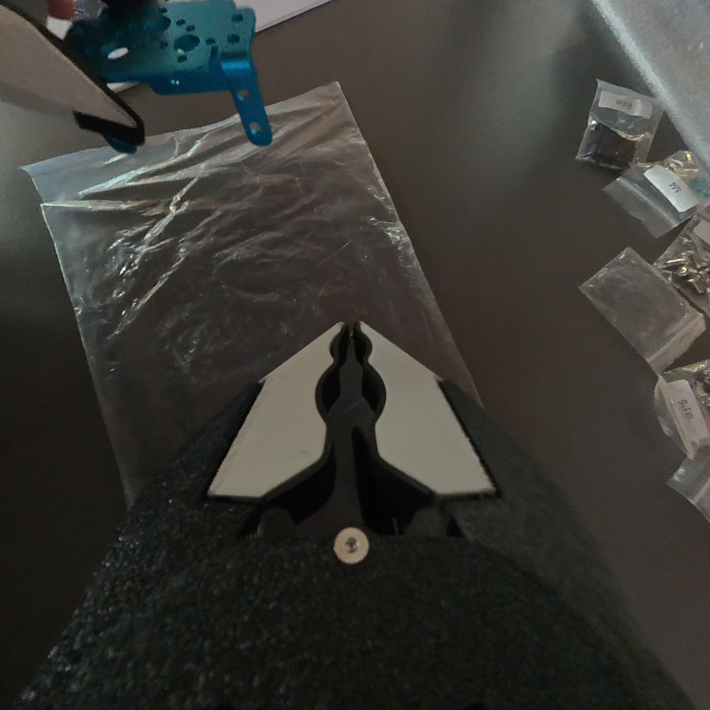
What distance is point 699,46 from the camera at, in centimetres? 18.4
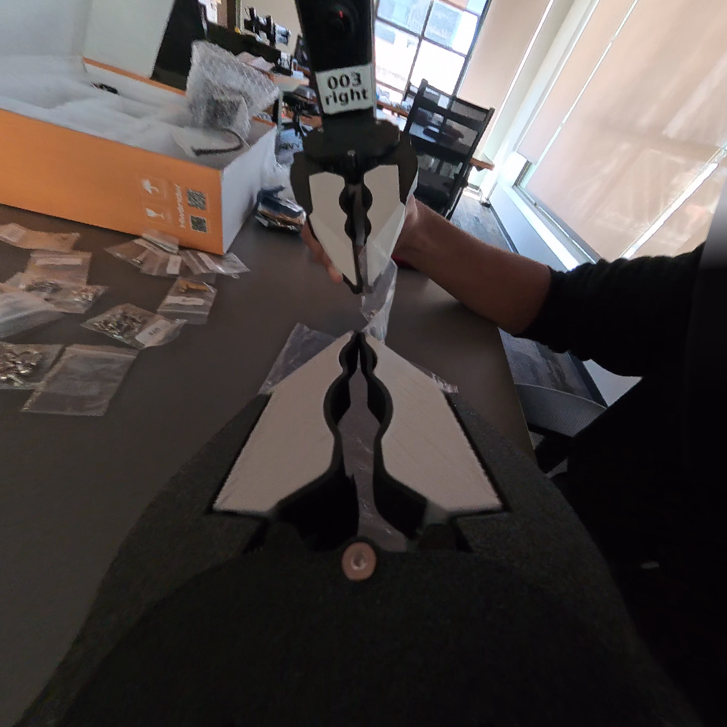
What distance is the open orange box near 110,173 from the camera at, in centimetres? 28.4
